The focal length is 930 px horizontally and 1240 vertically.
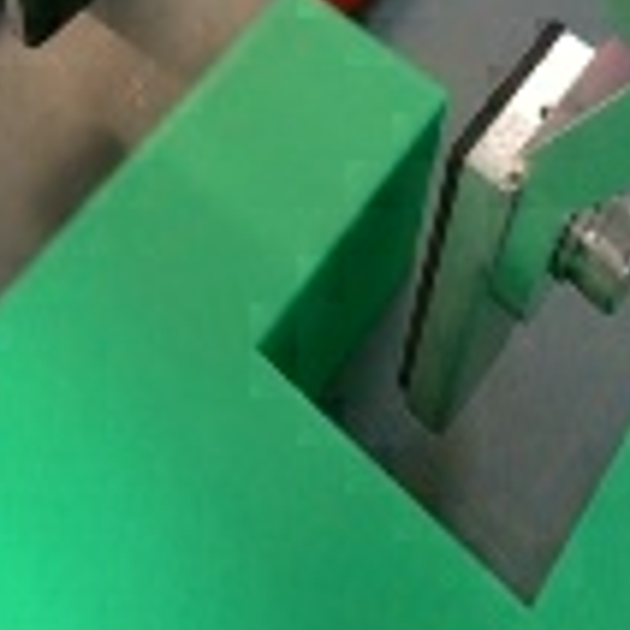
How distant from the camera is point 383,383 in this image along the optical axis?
154mm

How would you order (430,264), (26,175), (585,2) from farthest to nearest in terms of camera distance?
(585,2) > (26,175) > (430,264)

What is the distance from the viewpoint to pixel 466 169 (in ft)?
0.374

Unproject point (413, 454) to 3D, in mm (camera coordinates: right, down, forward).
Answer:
(15, 17, 149)

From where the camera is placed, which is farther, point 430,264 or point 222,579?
point 430,264

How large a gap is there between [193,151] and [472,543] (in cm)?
6.1

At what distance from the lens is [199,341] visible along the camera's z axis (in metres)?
0.120

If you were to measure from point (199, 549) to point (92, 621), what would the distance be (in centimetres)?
1.4

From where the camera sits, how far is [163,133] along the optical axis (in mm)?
135

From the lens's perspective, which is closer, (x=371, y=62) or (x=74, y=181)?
(x=371, y=62)

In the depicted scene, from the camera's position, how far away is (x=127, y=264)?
0.124 m

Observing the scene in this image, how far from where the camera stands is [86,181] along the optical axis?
16.9cm

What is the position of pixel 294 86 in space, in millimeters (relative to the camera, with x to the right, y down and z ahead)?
(-3, -26, 141)

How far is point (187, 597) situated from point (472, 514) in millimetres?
56

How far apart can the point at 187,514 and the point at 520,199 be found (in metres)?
0.048

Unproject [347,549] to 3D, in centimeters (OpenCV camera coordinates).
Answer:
(0.4, 2.0, 10.8)

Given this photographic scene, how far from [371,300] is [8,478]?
65 mm

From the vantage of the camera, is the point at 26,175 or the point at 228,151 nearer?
the point at 228,151

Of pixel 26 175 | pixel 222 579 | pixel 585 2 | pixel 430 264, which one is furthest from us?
pixel 585 2

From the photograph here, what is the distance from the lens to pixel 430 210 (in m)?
0.171

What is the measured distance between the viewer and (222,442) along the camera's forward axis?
0.113 m

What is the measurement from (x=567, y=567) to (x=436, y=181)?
75 millimetres

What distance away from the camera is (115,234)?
0.126m
